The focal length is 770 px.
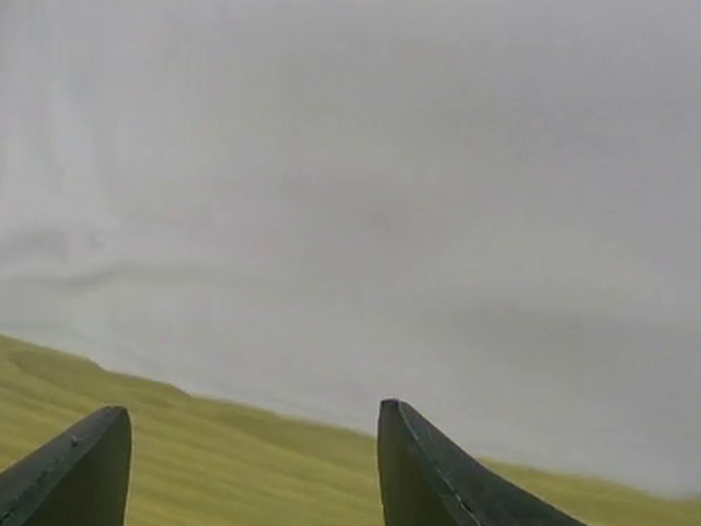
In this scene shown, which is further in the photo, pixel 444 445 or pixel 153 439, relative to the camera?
pixel 153 439

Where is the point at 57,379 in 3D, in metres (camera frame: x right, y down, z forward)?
(-0.130, 0.052, 0.326)

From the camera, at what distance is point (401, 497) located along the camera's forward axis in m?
0.12

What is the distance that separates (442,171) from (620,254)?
0.06 metres

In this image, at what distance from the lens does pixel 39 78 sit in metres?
0.28

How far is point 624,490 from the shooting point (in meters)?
0.24

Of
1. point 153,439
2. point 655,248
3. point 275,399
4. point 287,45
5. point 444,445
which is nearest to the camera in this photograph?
point 444,445

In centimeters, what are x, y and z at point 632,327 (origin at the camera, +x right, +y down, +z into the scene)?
(8.1, 1.9, 22.8)

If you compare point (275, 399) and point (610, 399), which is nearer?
point (610, 399)

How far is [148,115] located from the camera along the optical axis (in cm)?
27.1

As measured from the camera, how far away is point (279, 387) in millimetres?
281

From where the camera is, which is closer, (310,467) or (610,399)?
(610,399)

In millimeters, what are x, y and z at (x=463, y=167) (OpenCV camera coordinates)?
(33, -28, 235)

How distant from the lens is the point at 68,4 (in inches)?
10.69

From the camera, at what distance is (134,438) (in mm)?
317

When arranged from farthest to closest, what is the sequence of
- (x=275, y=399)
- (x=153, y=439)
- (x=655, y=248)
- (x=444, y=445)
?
(x=153, y=439) → (x=275, y=399) → (x=655, y=248) → (x=444, y=445)

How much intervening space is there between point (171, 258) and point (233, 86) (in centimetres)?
6.9

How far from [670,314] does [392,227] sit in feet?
0.28

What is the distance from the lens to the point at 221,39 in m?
0.25

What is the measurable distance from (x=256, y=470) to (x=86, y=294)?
0.10m

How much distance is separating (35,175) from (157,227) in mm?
60

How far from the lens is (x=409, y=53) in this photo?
0.760 ft

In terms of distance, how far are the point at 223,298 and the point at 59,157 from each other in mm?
86
